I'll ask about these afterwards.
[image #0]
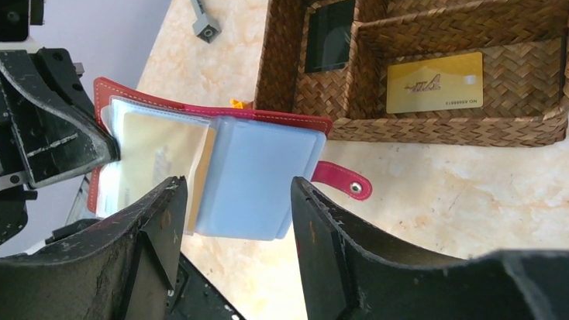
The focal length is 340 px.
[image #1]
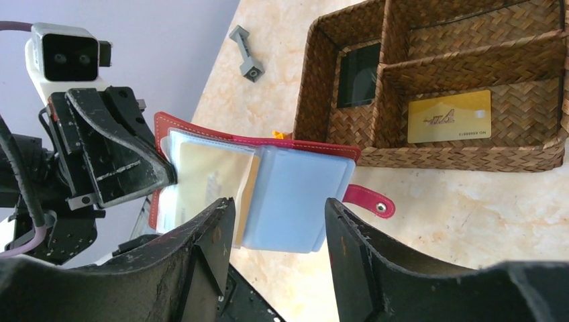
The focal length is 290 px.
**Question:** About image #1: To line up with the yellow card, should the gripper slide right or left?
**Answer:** Right.

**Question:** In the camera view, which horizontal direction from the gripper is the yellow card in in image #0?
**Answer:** Right.

